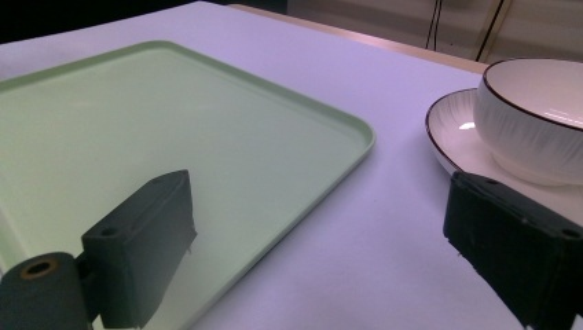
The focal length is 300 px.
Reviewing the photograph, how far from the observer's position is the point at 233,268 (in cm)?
17.7

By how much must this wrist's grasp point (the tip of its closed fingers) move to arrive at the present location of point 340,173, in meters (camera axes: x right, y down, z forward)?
(0.031, 0.001, 0.127)

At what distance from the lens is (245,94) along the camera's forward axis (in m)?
0.34

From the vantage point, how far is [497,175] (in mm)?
237

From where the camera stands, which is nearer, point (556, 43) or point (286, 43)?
point (286, 43)

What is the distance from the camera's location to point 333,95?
34.0cm

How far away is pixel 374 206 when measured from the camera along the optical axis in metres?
0.22

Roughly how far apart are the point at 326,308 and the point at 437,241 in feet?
0.29

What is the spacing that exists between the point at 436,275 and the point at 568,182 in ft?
0.35

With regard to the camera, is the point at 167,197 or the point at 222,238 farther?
the point at 222,238

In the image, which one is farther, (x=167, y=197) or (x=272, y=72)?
(x=272, y=72)

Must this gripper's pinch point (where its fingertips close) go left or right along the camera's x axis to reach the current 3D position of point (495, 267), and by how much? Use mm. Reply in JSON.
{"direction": "right", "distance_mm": 43}

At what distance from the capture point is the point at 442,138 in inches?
10.28

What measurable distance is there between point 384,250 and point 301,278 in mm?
56

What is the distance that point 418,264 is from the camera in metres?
0.18

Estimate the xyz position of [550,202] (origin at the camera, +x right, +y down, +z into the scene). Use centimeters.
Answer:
(18.4, 2.7, 21.0)

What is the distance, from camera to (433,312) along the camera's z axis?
159 mm

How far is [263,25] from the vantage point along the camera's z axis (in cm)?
53.2

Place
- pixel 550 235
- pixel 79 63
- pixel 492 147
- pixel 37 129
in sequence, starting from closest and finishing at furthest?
pixel 550 235 < pixel 492 147 < pixel 37 129 < pixel 79 63

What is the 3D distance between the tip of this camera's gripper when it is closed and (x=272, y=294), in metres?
0.09

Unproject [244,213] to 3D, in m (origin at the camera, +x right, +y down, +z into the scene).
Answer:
(-0.033, 0.034, 0.209)

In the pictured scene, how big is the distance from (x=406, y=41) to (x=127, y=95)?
4.706 feet

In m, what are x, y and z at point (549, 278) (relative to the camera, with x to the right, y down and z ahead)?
(0.053, 0.023, 0.061)

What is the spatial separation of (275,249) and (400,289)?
0.08 m

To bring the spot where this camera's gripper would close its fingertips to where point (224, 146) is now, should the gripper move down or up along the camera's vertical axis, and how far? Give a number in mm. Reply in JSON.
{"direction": "up", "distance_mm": 23}

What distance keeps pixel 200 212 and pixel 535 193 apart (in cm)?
24.3

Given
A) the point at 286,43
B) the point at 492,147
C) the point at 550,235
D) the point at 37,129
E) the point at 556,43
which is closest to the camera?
the point at 550,235
